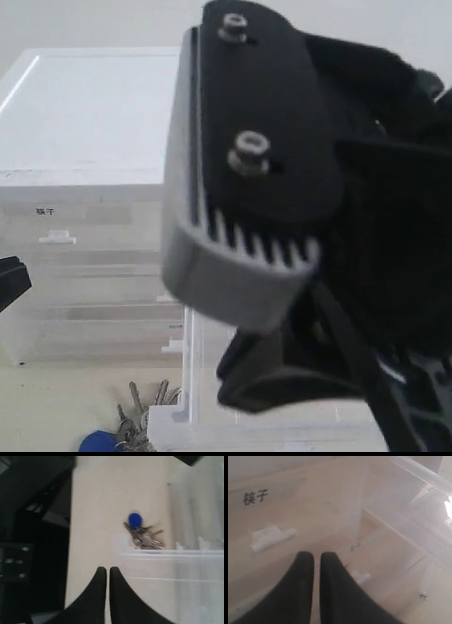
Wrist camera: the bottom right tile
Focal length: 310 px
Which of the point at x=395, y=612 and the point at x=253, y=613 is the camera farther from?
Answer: point at x=395, y=612
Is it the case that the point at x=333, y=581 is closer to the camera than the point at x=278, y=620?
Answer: No.
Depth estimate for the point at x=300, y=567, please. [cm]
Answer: 10.1
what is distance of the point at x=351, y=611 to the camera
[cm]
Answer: 7.5
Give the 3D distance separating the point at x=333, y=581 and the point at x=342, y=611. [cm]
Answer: 1.7
